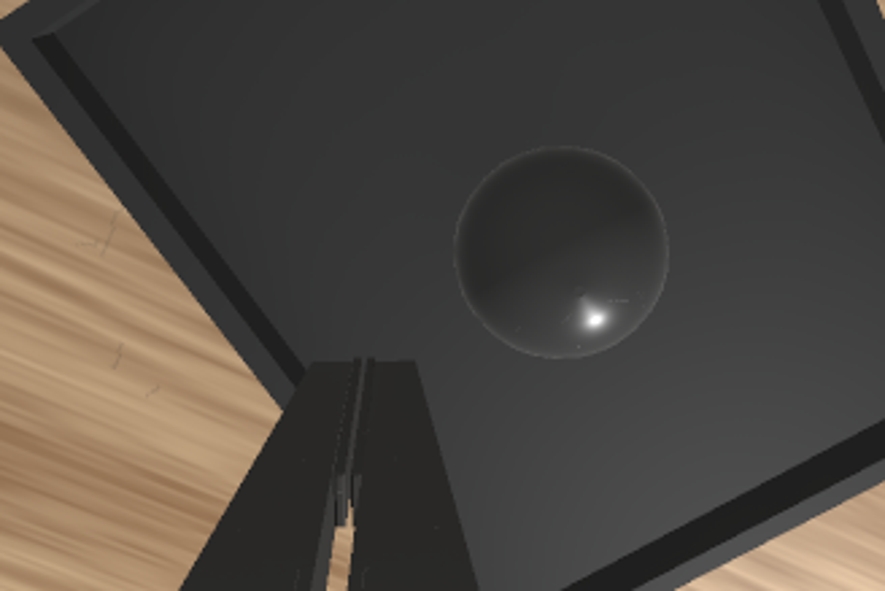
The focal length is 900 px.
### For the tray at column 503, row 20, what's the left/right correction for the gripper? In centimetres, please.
2.7 cm to the right

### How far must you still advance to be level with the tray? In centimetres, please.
4.7 cm

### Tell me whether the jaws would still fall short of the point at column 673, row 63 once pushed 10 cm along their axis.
Nope

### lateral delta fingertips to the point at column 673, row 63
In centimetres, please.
6.4 cm to the right

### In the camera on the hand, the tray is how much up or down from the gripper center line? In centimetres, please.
6.0 cm up

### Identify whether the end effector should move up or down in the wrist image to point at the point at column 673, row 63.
Up

